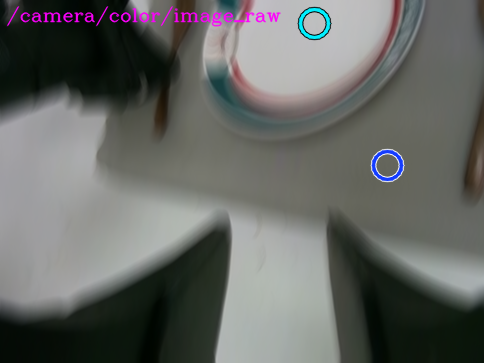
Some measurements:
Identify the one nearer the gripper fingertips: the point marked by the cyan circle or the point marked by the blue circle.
The point marked by the blue circle
